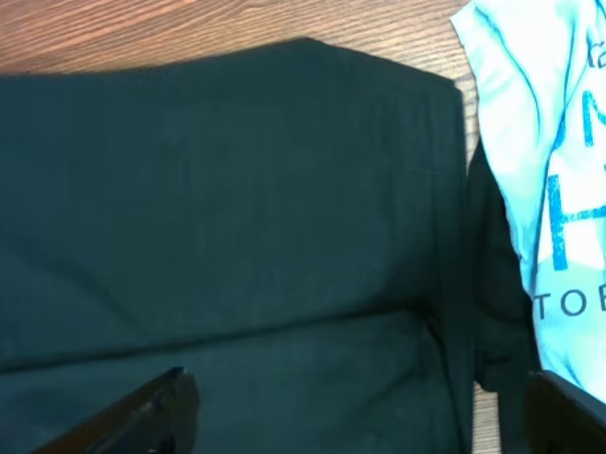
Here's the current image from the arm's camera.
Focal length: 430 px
Q1. find the forward offset of the black cloth at pixel (x=202, y=209) from the fingertips along the approach axis
Measure in centimeters.
A1. 22.5

Q2. how much do we shift the wrist sideways to center the fingers on the black cloth at pixel (x=202, y=209)
Measure in centimeters.
A2. 11.8 left

